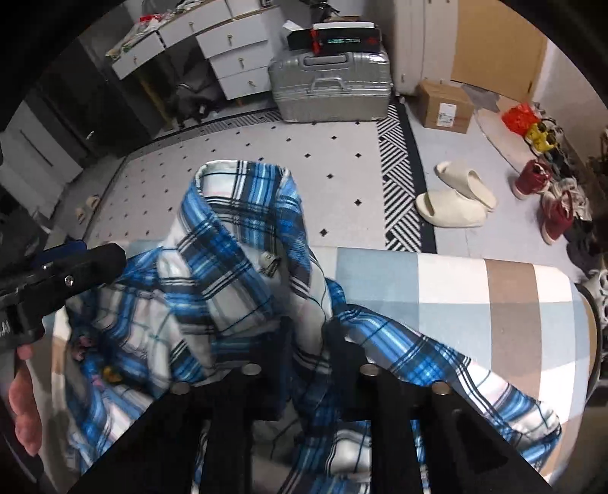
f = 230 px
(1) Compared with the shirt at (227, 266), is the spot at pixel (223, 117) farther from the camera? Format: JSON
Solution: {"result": true}
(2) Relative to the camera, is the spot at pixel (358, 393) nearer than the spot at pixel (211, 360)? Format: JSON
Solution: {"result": true}
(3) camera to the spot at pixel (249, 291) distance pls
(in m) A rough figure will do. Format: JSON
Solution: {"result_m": 0.14}
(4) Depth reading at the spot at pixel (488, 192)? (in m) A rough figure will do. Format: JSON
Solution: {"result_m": 0.59}
